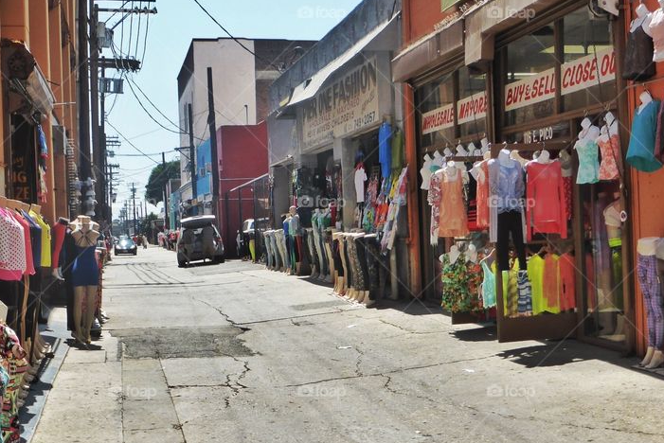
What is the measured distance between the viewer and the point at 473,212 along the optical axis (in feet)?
33.4

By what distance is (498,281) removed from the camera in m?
8.80

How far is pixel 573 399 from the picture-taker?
6655 millimetres

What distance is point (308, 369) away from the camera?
28.5 ft

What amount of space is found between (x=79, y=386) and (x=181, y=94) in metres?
65.4

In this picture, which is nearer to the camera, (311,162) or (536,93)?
(536,93)

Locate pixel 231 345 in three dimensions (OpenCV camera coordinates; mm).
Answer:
(-1282, 1577, 10311)

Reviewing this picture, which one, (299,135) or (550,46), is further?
(299,135)

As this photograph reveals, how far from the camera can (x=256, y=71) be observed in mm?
58012

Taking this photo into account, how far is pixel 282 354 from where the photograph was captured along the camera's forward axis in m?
9.61

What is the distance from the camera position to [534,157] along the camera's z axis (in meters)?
9.01

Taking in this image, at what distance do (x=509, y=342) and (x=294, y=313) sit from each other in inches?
197

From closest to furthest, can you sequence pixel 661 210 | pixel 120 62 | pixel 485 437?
pixel 485 437, pixel 661 210, pixel 120 62

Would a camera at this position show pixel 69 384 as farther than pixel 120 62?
No

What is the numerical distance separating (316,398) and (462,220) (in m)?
3.71

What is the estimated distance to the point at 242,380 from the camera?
26.9ft

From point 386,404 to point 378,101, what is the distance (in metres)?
8.51

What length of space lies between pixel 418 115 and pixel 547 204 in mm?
4966

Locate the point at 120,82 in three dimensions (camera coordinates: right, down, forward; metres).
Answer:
(-9.25, -6.08, 35.23)

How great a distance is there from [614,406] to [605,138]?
2.91m

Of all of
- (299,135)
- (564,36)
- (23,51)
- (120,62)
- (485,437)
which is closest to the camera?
(485,437)

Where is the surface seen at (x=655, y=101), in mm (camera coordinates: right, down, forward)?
(2872, -1066, 7327)

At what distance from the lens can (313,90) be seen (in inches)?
693
